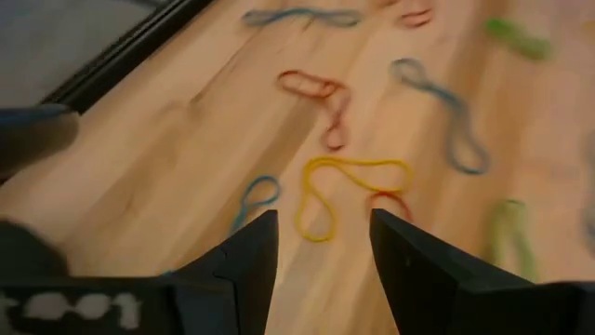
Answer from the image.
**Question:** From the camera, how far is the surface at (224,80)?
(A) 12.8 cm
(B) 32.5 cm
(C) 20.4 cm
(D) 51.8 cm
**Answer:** B

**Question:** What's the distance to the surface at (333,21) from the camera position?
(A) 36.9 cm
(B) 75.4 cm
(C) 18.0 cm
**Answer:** A

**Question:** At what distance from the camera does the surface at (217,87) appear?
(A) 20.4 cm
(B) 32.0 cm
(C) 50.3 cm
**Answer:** B

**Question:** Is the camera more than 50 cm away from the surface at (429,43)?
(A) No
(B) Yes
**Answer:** A

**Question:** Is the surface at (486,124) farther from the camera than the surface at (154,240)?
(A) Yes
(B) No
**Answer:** A

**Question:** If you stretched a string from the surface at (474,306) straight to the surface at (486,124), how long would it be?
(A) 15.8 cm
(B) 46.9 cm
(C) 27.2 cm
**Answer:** C

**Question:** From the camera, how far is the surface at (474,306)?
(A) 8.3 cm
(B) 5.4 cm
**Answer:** B

